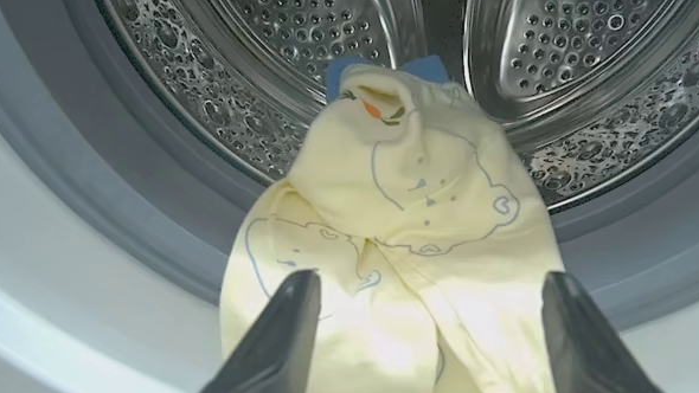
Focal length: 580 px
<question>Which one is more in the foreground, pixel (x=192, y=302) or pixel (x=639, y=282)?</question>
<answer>Pixel (x=639, y=282)</answer>
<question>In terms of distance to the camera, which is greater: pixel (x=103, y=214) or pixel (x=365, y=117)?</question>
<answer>Pixel (x=365, y=117)</answer>
